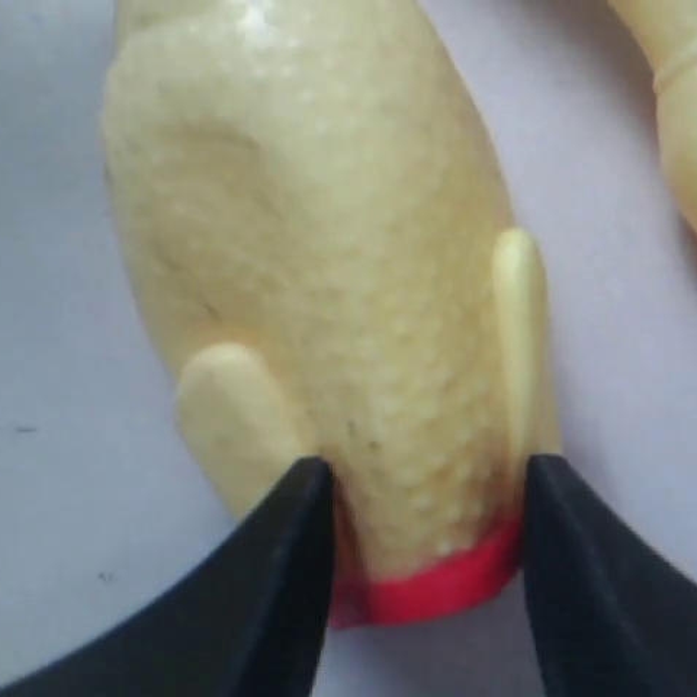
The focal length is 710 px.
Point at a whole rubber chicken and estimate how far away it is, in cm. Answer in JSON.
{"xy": [339, 283], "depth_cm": 10.8}
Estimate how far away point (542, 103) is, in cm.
19.0
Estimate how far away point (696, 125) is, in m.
0.158
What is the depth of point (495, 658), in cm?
15.3
